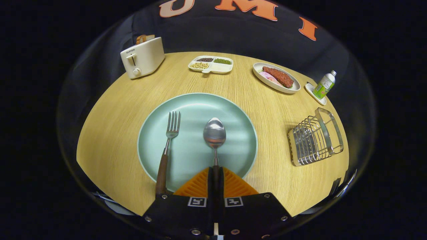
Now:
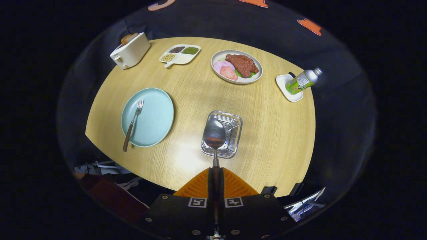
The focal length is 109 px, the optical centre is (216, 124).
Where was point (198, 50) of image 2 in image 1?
[230, 61]
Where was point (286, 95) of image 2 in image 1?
[317, 100]
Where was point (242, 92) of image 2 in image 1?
[294, 101]
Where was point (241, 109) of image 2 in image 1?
[303, 117]
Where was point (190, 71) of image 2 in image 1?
[236, 81]
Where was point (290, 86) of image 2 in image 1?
[318, 92]
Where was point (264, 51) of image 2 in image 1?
[281, 66]
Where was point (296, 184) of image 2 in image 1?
[346, 171]
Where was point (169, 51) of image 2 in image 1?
[197, 60]
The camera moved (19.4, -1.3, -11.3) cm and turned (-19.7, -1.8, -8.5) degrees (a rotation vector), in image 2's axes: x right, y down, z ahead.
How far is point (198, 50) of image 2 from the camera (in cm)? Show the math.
Match in image 1: (230, 61)
Lens distortion: too large to triangulate
Estimated depth ≈ 36.6 cm
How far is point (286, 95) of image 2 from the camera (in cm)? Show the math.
Match in image 1: (317, 100)
Lens distortion: too large to triangulate
Estimated depth ≈ 35.6 cm
